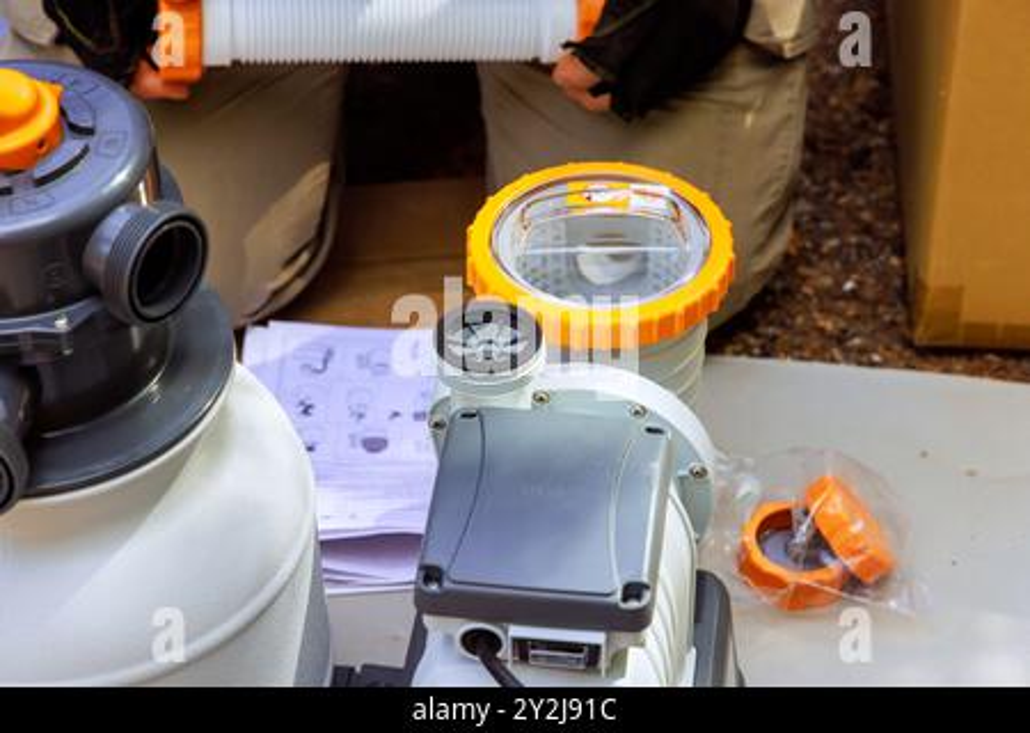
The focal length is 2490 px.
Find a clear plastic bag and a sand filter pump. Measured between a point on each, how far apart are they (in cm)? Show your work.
Clear plastic bag: pixel (811, 534), depth ~ 170.3 cm
Sand filter pump: pixel (580, 443), depth ~ 134.8 cm
Difference across the image ~ 18.2 cm
Depth difference = 170.3 - 134.8 = 35.5 cm
Total distance = sqrt(difference across the image**2 + depth difference**2) = sqrt(18.2**2 + 35.5**2) = 39.9 cm
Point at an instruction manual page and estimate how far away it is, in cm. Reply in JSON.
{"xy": [358, 438], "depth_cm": 180.8}
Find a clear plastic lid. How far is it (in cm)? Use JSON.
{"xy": [603, 241], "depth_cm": 163.5}
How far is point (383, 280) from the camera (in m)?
1.993
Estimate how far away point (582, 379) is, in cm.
142.6
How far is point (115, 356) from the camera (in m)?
1.321
